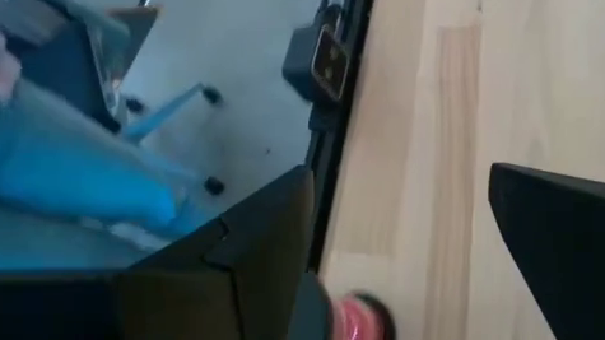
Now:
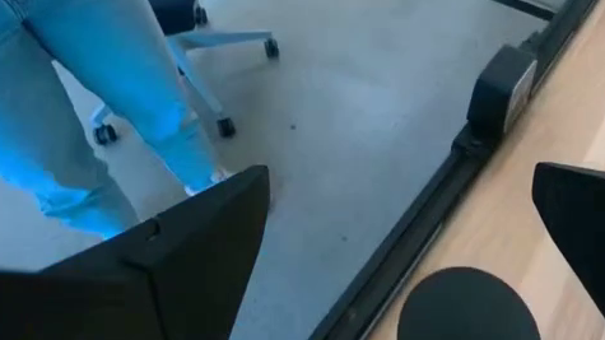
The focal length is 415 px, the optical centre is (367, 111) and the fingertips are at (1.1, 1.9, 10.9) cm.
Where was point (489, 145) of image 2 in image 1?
[338, 113]
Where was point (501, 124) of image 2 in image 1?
[328, 95]
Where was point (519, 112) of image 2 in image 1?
[350, 69]
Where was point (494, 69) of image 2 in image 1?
[294, 53]
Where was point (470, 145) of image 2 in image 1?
[322, 123]
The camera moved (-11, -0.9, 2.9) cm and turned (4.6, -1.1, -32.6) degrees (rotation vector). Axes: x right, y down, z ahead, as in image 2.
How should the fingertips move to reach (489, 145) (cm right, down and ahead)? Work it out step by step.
Same point in image 1: (338, 113)
Lens distortion: small
Without the rotation = (338, 113) rotated by (-4.6, 1.1, 32.6) degrees = (340, 131)
Disparity in x = 340 − 489 = -149 px
Pixels from centre = 340 − 367 = -27 px
Depth = (focal length × move right − pixels from centre × move ahead) / disparity = (415 × (-11) − (-27) × 2.9) / (-149) = (-4565 − (-78.3)) / (-149) = -4486.7 / (-149) = 30.1 cm
Right of the camera = (x − centre x) × depth / focal length = (489 − 367) × 30.1 / 415 = 8.8 cm
Down from the camera = (y − centre y) × depth / focal length = (145 − 111) × 30.1 / 415 = 2.5 cm
From the fingertips = (right, down, depth) − fingertips = (8.8, 2.5, 30.1) − (1.1, 1.9, 10.9) = (7.7, 0.6, 19.2) cm
Between the fingers? no
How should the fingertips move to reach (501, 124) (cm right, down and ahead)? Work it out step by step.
Same point in image 1: (328, 95)
Lens distortion: small
Without the rotation = (328, 95) rotated by (-4.6, 1.1, 32.6) degrees = (341, 110)
Disparity in x = 341 − 501 = -160 px
Pixels from centre = 341 − 367 = -26 px
Depth = (focal length × move right − pixels from centre × move ahead) / disparity = (415 × (-11) − (-26) × 2.9) / (-160) = (-4565 − (-75.4)) / (-160) = -4489.6 / (-160) = 28.1 cm
Right of the camera = (x − centre x) × depth / focal length = (501 − 367) × 28.1 / 415 = 9.1 cm
Down from the camera = (y − centre y) × depth / focal length = (124 − 111) × 28.1 / 415 = 0.9 cm
From the fingertips = (right, down, depth) − fingertips = (9.1, 0.9, 28.1) − (1.1, 1.9, 10.9) = (8.0, -1.0, 17.2) cm
Between the fingers? no
